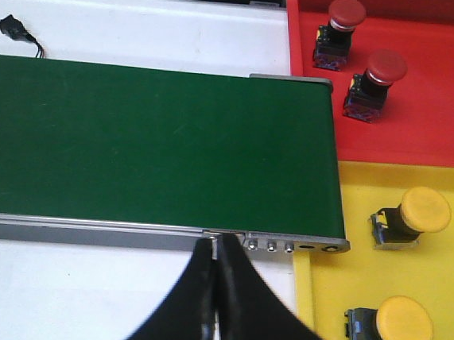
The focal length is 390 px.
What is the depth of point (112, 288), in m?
0.338
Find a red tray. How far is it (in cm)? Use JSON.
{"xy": [422, 129], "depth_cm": 43.2}
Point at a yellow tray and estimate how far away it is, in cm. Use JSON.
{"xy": [432, 272], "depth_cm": 35.9}
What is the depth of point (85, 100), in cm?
34.3
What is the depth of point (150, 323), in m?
0.072
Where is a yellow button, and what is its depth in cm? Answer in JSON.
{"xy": [403, 322], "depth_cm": 26.5}
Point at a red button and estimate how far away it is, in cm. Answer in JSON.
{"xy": [347, 10], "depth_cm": 40.2}
